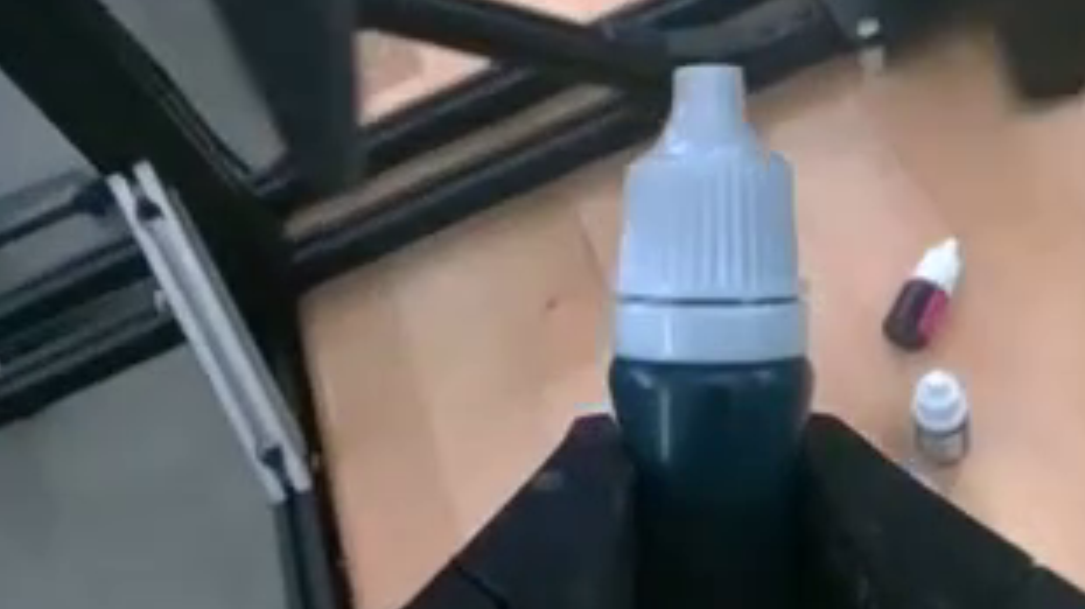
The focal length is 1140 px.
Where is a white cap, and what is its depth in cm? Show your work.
Location: (708, 239)
Opposite edges: (710, 68), (710, 362)
Apparent span = 362 - 68 = 294 px
Actual span: about 2.6 cm
Distance from the camera = focal length * actual span / apparent span = 1140 * 2.6 / 294 = 10.1 cm
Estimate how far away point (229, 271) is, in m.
0.515
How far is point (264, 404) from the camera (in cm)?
48.0
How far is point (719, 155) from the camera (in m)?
0.095
